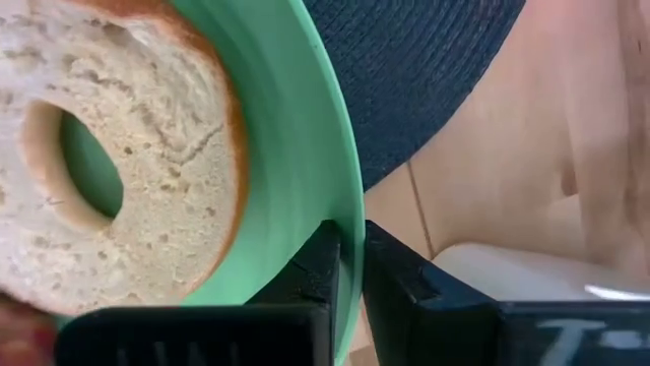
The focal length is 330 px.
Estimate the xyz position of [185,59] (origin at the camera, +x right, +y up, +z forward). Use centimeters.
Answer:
(-4.4, 3.9, 10.6)

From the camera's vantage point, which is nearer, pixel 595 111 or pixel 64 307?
pixel 64 307

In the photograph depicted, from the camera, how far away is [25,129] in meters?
0.11

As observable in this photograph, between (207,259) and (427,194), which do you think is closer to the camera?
(207,259)

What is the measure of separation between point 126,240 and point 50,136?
0.05 m

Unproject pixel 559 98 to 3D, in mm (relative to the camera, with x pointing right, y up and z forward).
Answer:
(124, 43, 171)

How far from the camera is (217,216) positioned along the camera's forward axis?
0.12 m

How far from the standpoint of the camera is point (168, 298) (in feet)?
0.42

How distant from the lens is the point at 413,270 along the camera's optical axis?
7.0cm

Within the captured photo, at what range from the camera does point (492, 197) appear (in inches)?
6.98

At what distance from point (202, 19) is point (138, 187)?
0.206ft

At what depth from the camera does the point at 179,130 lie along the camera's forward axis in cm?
11.2

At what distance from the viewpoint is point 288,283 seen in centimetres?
6.6

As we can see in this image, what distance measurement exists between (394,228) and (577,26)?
137 millimetres

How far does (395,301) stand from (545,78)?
0.531ft

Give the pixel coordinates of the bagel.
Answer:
[112,153]

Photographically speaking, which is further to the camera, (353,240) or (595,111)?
(595,111)

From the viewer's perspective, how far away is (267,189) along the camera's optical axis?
13.2 cm
